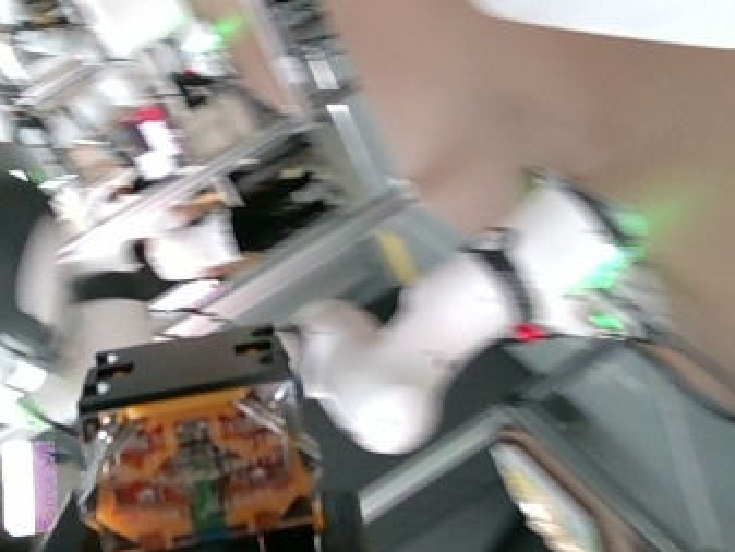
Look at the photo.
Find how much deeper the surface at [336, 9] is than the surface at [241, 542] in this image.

around 1343 millimeters

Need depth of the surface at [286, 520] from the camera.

around 129 millimeters

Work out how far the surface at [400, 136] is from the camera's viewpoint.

around 1578 millimeters

